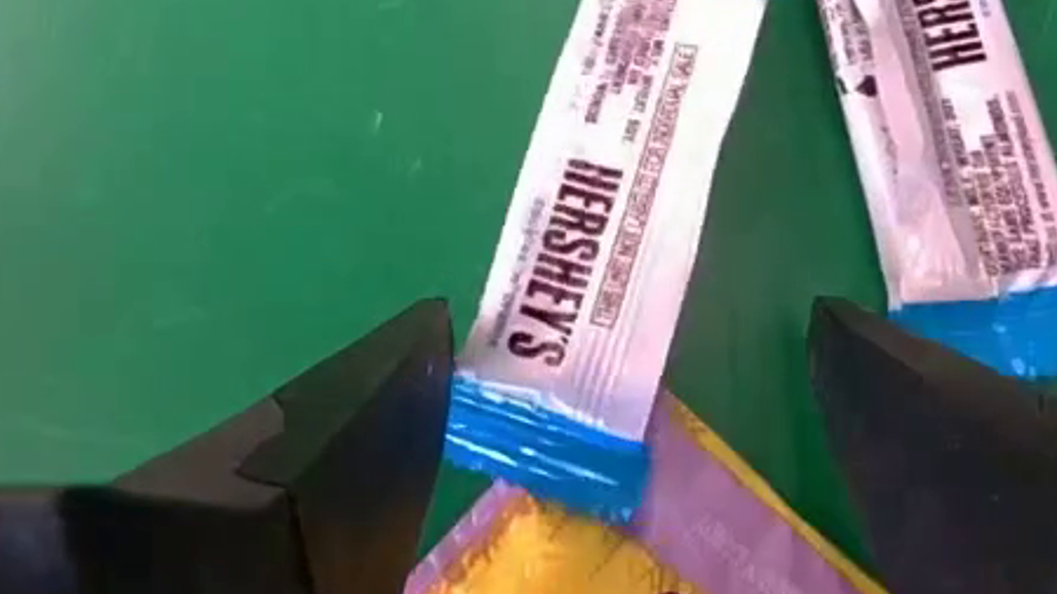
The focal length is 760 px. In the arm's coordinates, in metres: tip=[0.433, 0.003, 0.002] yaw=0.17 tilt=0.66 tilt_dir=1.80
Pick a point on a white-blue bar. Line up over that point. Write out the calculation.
White-blue bar: pixel (602, 233)
Going straight down, the gripper lands at: (641, 336)
Offset right in the picture ≈ -0.006 m
Offset up in the picture ≈ 0.015 m
Picture right, in the arm's axes = (cos(yaw), sin(yaw)) = (cos(0.17), sin(0.17)) = (0.986, 0.169)
Picture up, in the arm's axes = (-sin(yaw), cos(yaw)) = (-0.169, 0.986)
Move = offset right * picture right + offset up * picture up = -0.006 * (0.986, 0.169) + 0.015 * (-0.169, 0.986) = (-0.008, 0.014) m
Target = tip + move = (0.433, 0.003) + (-0.008, 0.014) = (0.425, 0.017) m
Length of the move = sqrt((-0.008)^2 + 0.014^2) = 0.016 m
Lined up to begin with (within 0.02 m)? 0.016 < 0.02, so yes
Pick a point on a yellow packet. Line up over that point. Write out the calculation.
Yellow packet: pixel (614, 562)
Going straight down, the gripper lands at: (641, 336)
Offset right in the picture ≈ -0.005 m
Offset up in the picture ≈ -0.030 m
Picture right, in the arm's axes = (cos(yaw), sin(yaw)) = (cos(0.17), sin(0.17)) = (0.986, 0.169)
Picture up, in the arm's axes = (-sin(yaw), cos(yaw)) = (-0.169, 0.986)
Move = offset right * picture right + offset up * picture up = -0.005 * (0.986, 0.169) + (-0.030) * (-0.169, 0.986) = (0.000, -0.030) m
Target = tip + move = (0.433, 0.003) + (0.000, -0.030) = (0.433, -0.027) m
Length of the move = sqrt(0.000^2 + (-0.030)^2) = 0.030 m
Lined up to begin with (within 0.02 m)? 0.030 >= 0.02, so no
